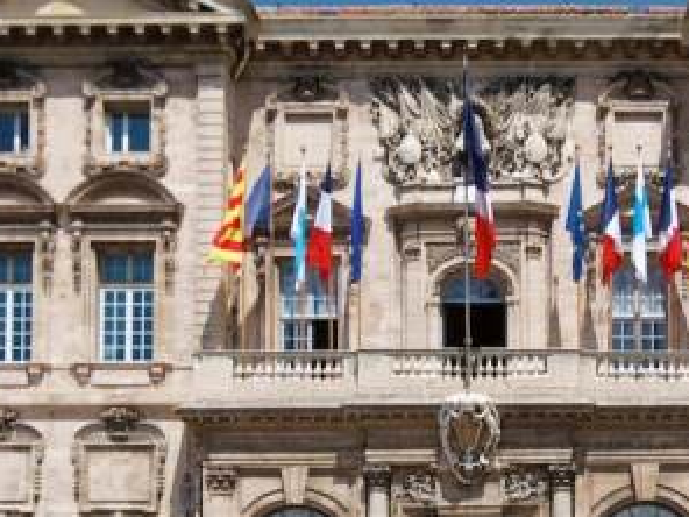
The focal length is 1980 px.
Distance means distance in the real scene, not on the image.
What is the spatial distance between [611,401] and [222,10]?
11.2 meters

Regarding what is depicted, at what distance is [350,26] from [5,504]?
1208 cm

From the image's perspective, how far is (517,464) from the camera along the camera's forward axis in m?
39.1

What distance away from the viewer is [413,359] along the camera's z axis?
39.3 metres

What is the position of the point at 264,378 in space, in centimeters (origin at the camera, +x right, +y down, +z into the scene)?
(-161, 240, 3990)

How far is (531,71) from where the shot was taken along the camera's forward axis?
137ft

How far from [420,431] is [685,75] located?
31.4ft

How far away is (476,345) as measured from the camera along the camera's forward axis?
41.5 meters

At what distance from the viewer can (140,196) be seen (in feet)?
136

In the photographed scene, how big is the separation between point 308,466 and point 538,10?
10832 mm

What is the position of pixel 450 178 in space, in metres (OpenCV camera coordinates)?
(2.21, -1.68, 41.46)

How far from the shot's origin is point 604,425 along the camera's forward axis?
129ft

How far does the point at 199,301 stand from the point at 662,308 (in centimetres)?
965

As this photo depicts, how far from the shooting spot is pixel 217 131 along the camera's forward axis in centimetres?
4109

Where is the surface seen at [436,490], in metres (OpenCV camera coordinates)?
(1.83, 4.62, 39.42)

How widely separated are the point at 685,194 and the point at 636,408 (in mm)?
5175

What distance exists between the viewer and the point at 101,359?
135ft

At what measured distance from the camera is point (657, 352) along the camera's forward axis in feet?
129
